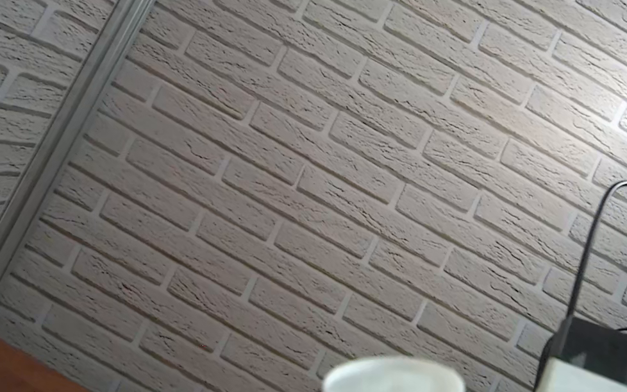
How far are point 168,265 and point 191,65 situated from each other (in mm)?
301

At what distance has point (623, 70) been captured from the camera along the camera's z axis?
0.612m

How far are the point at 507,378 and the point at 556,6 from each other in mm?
566

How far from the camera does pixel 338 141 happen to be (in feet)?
2.283

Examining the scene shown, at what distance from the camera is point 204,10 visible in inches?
28.63

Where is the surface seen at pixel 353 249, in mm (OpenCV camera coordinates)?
(69, 78, 701)

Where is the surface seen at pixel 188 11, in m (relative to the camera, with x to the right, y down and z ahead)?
(-0.195, -0.281, 0.732)

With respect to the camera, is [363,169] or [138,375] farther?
[138,375]

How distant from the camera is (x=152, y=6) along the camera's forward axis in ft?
2.433

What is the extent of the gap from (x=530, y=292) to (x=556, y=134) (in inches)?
9.55

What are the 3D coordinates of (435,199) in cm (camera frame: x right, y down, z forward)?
(19.9, 0.5, 67.5)

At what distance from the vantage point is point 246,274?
2.400 ft

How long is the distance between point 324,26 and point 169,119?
28.5cm

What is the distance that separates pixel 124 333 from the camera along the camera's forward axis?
765 mm

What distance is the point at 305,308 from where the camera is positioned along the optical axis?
2.359 ft

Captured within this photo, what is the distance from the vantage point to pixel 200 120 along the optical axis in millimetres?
735

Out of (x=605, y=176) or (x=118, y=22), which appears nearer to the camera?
(x=605, y=176)

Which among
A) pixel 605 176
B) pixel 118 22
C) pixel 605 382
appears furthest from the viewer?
pixel 118 22

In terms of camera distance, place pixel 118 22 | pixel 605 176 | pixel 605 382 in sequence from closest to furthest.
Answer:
pixel 605 382
pixel 605 176
pixel 118 22

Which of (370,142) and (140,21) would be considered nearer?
(370,142)

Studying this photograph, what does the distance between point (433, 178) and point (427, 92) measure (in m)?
0.130

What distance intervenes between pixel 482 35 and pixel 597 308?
1.494 ft

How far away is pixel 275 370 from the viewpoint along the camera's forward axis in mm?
731
